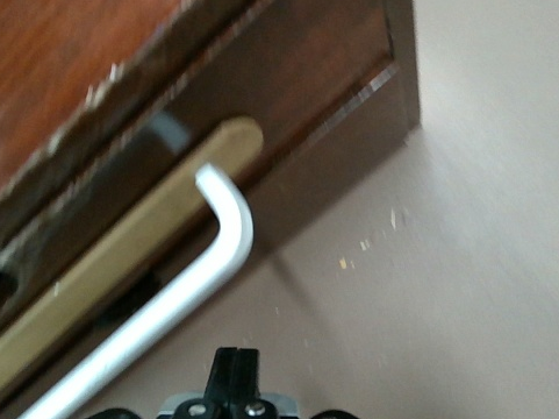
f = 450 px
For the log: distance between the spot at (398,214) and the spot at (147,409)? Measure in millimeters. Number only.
223
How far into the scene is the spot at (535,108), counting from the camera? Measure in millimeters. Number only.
271
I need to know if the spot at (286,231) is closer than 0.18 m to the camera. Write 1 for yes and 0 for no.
0
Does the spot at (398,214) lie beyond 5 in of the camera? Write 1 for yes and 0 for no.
1
